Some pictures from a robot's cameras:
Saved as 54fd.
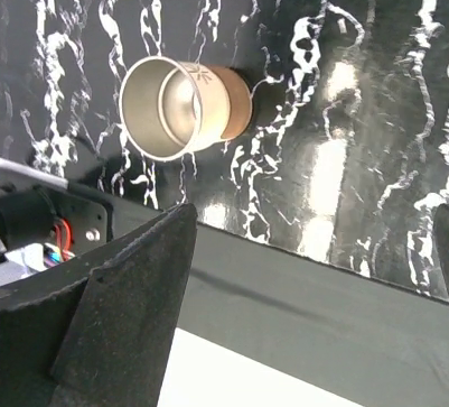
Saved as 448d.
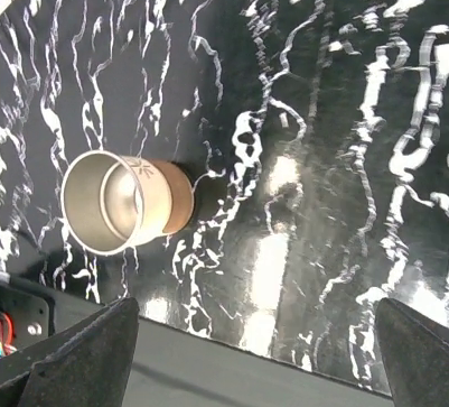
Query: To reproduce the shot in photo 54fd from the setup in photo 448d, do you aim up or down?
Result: Down.
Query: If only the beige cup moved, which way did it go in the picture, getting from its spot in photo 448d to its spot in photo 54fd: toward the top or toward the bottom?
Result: Toward the top.
